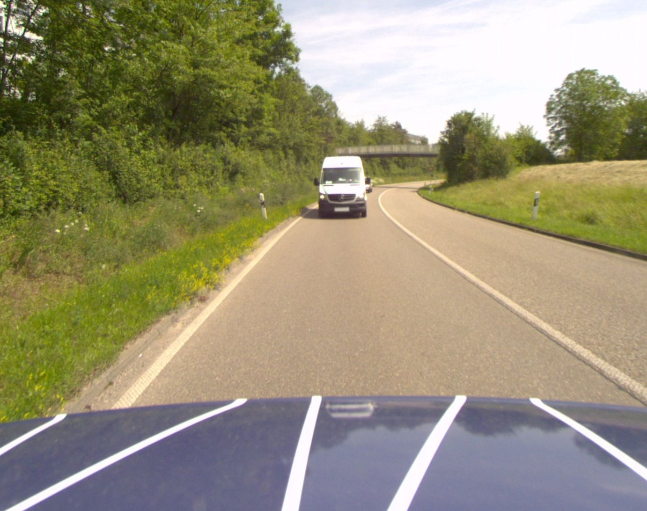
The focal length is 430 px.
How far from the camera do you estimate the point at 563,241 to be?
36.3 feet

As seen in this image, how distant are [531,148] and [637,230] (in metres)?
37.5

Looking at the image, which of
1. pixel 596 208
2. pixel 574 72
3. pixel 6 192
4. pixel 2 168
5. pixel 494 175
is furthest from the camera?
pixel 574 72

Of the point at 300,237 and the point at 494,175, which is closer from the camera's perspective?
the point at 300,237

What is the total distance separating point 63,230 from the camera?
7708 mm

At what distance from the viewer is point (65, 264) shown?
24.1 feet

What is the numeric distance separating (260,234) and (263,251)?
1.57 meters

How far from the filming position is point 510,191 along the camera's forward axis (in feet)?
77.6

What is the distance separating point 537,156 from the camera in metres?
45.5

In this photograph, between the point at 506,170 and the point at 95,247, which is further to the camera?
the point at 506,170

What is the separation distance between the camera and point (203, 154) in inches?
701

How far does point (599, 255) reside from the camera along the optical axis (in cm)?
945

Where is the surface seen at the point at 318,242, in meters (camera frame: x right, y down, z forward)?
(-0.14, -0.40, 11.60)

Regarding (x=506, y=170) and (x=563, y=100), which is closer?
(x=506, y=170)

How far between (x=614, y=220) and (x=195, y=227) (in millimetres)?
12575

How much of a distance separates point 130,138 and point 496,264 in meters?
11.0

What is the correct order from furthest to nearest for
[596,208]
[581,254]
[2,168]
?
[596,208] → [581,254] → [2,168]

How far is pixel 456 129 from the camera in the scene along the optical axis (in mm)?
47789

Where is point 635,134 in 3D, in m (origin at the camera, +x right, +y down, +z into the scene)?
(40.67, -15.92, 54.28)

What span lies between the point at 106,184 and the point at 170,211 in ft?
6.50

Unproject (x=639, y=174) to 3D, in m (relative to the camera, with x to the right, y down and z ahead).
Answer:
(14.69, -3.83, 19.71)

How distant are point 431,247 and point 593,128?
139 ft

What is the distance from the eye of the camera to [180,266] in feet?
22.7
